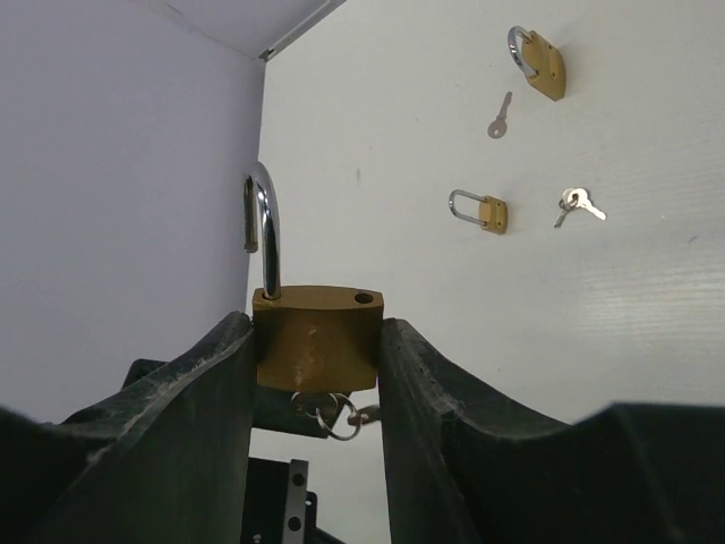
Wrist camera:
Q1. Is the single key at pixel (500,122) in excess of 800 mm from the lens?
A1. No.

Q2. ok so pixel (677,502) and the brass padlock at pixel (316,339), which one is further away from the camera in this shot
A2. The brass padlock at pixel (316,339).

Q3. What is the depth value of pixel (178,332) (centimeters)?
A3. About 75.4 cm from the camera.

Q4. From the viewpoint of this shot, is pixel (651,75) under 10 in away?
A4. No.

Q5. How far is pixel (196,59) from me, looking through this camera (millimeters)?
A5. Somewhere near 807 mm.

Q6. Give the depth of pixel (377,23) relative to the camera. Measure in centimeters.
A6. 61.6 cm, roughly.

